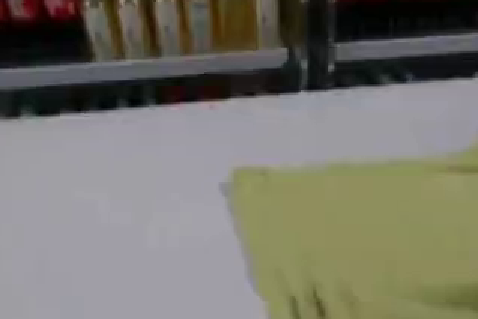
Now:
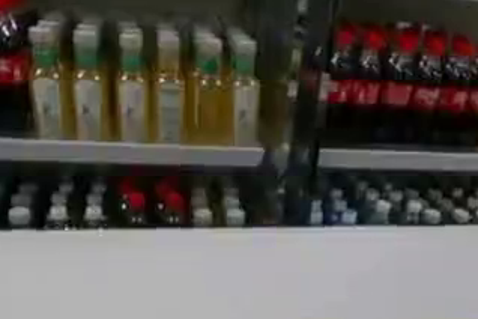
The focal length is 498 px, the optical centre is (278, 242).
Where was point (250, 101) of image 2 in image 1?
[270, 7]
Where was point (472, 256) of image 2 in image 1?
[445, 101]
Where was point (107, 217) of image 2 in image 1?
hidden
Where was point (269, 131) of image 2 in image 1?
[290, 33]
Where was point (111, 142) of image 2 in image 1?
[154, 58]
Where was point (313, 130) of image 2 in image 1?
[328, 27]
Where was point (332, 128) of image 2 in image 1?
[346, 23]
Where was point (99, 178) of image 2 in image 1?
[150, 93]
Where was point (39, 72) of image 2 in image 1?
[88, 3]
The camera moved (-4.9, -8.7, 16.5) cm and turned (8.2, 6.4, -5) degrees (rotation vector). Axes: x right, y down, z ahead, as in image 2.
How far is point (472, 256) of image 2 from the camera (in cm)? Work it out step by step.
In image 1: (445, 101)
Lens distortion: small
Corrected for the turn = (445, 101) rotated by (-8.2, -6.4, 5) degrees = (389, 190)
Disparity in x = 389 - 472 = -83 px
Pixels from centre = 389 - 278 = 111 px
Depth = (focal length × move right - pixels from centre × move ahead) / disparity = (498 × (-4.9) - 111 × 16.5) / (-83) = (-2440.2 - 1831.5) / (-83) = -4271.7 / (-83) = 51.5 cm
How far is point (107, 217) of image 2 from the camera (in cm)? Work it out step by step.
In image 1: hidden, so can't triangulate
Depth by eye ≈ 101.8 cm
